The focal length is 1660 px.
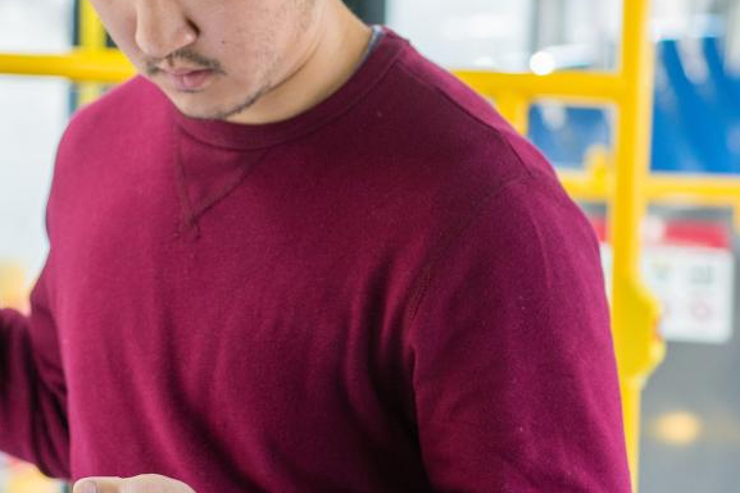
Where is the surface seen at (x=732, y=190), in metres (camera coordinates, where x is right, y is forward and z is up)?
(0.80, 3.62, 0.12)

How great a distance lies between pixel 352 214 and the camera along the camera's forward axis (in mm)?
1372

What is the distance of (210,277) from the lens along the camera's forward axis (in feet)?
4.72

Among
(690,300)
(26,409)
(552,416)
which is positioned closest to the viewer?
(552,416)

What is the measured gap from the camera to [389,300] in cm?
134

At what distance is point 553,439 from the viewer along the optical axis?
1.30m

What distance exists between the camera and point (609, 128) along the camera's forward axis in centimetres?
496

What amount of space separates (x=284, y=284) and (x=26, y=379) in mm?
481

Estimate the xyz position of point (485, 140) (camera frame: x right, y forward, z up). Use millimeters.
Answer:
(97, 1385, 89)

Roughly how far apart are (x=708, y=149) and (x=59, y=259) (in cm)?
438

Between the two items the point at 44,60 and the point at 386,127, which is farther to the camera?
the point at 44,60

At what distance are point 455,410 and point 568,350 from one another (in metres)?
0.11

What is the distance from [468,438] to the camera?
129 cm

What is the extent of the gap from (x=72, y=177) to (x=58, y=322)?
5.7 inches

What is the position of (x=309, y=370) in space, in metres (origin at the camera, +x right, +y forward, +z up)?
(-0.05, 1.37, -0.10)

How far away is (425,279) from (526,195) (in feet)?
0.37

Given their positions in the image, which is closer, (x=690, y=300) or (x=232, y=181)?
(x=232, y=181)

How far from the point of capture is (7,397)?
1753mm

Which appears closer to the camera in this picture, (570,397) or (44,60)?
(570,397)

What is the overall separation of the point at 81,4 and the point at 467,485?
1.56 m

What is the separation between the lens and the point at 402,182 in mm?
1360

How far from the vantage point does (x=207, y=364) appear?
4.68 ft

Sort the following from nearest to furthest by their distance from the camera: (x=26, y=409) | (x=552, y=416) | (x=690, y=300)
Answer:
(x=552, y=416), (x=26, y=409), (x=690, y=300)
